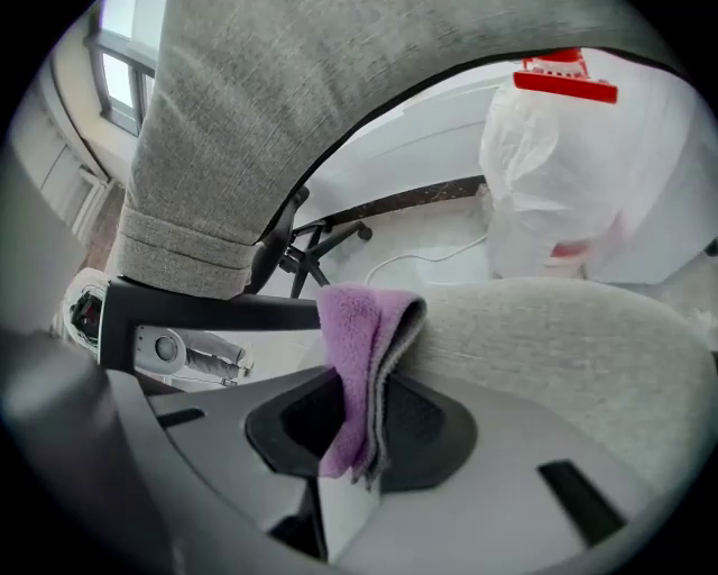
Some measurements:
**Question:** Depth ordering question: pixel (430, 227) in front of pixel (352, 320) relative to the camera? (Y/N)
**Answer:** N.

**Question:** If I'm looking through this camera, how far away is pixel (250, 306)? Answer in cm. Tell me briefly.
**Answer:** About 14.8 cm from the camera.

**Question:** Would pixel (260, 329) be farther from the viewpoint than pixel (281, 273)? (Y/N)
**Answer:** N.

